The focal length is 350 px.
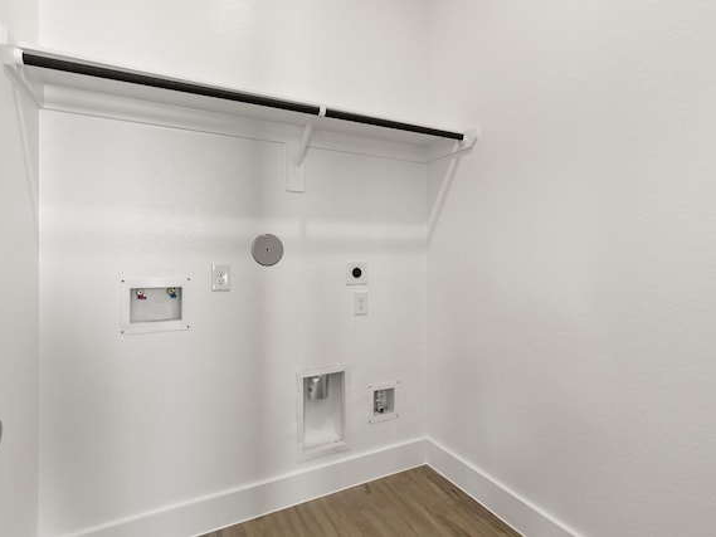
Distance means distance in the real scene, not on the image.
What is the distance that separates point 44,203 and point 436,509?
207cm

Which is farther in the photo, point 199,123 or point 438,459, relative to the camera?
point 438,459

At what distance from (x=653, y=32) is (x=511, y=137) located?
54cm

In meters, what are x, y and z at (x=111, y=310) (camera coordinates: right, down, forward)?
(-0.96, 0.16, 1.37)

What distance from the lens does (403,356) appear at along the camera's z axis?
6.62 ft

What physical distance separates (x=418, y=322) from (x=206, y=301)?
115 cm

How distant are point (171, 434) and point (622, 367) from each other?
1.72 metres

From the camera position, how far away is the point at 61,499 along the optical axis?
1.31 meters

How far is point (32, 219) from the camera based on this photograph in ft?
3.97

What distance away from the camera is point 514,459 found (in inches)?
61.1

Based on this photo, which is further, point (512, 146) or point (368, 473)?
point (368, 473)

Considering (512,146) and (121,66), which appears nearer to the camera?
(121,66)

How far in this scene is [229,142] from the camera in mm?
1571

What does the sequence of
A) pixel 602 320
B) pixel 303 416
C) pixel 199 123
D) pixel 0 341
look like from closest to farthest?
pixel 0 341
pixel 602 320
pixel 199 123
pixel 303 416

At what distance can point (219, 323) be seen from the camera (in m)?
1.56

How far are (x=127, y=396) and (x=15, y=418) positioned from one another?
353mm

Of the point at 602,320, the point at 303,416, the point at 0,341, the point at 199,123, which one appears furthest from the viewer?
the point at 303,416

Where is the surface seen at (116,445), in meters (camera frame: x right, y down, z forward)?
(-0.95, 0.70, 1.38)

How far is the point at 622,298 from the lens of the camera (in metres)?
1.18

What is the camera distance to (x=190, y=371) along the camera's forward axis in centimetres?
150

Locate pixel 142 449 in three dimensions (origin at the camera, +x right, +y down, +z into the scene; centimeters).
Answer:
(-87, 73, 142)

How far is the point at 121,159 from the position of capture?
1386mm

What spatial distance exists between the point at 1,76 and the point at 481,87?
179 cm
